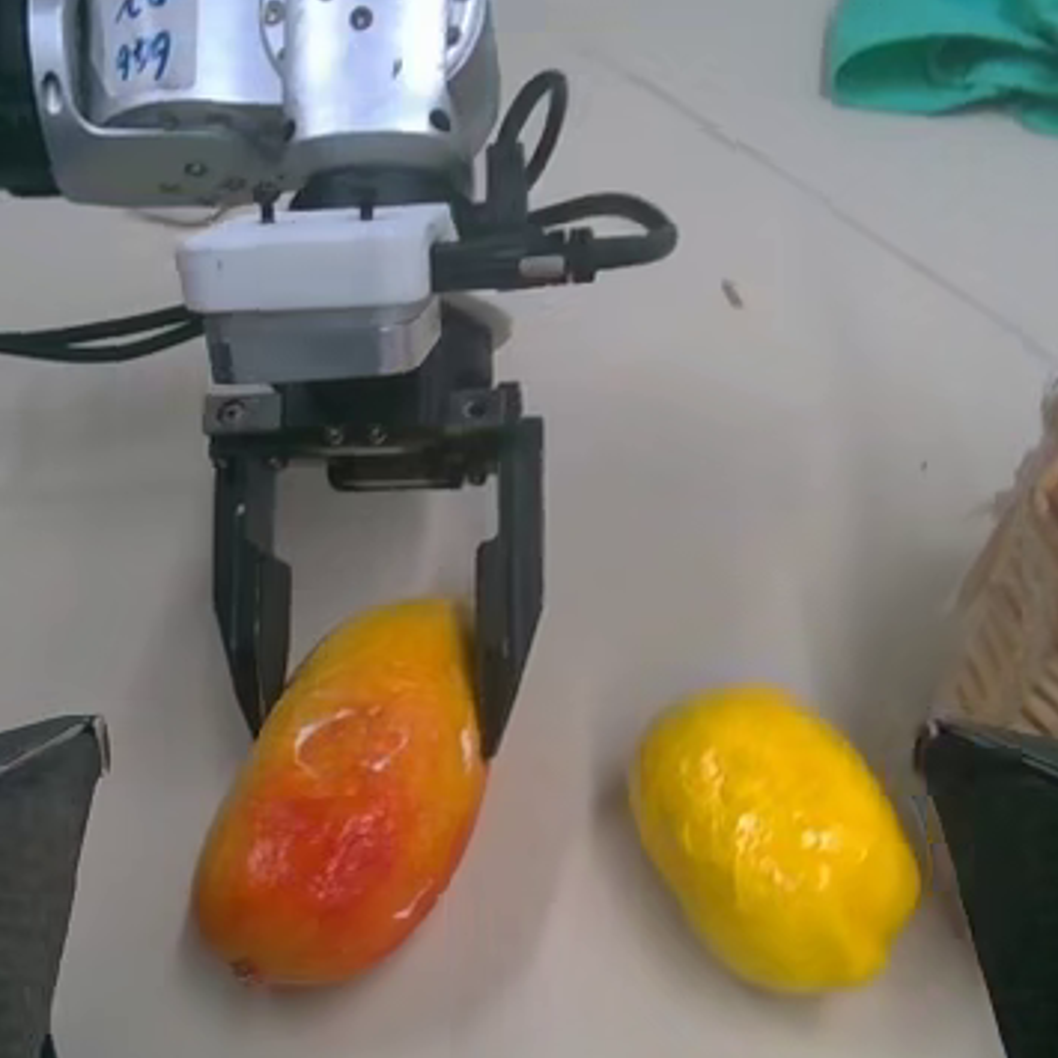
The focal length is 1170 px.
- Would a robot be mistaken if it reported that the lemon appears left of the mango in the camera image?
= yes
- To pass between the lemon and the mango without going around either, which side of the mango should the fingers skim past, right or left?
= right
